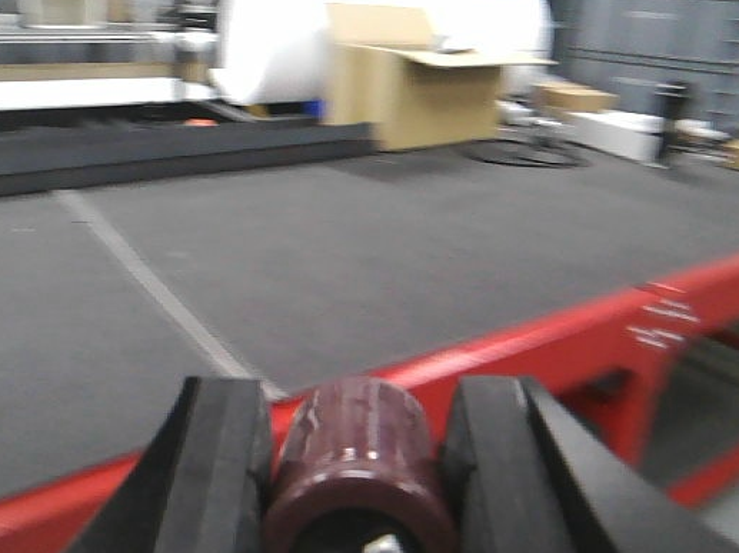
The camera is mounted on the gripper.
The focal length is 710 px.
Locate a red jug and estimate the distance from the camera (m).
I'd need a view that shows the red jug, and this one doesn't.
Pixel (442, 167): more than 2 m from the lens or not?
Nope
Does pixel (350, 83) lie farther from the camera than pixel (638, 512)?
Yep
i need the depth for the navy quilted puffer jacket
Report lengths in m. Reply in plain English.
This photo doesn't show any navy quilted puffer jacket.
